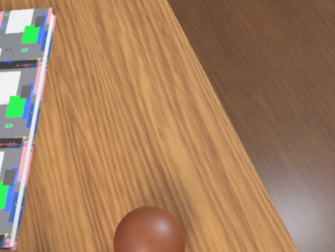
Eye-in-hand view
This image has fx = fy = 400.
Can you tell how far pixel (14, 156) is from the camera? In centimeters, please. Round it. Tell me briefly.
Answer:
28 centimetres, roughly.
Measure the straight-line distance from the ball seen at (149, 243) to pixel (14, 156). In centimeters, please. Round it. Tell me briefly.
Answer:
13 centimetres
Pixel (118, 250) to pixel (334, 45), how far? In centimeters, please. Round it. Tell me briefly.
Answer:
They're about 96 centimetres apart.
